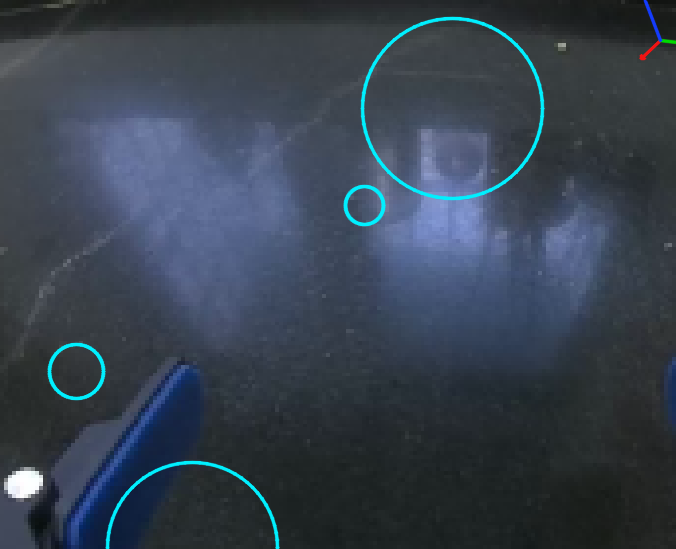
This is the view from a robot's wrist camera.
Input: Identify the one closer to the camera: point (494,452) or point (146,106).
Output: Point (494,452).
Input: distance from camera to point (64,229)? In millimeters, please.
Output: Approx. 298 mm.
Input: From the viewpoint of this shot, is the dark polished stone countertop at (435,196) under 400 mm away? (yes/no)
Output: Yes.
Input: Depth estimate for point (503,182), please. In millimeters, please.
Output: Approx. 274 mm.
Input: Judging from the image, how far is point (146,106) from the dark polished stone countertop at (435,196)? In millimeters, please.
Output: Approx. 203 mm.
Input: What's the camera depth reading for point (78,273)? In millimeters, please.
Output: Approx. 279 mm.
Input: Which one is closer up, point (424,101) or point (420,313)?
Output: Point (420,313).
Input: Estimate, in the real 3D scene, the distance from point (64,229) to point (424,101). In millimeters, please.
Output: Approx. 219 mm.
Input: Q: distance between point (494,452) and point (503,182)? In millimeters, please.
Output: Approx. 136 mm.
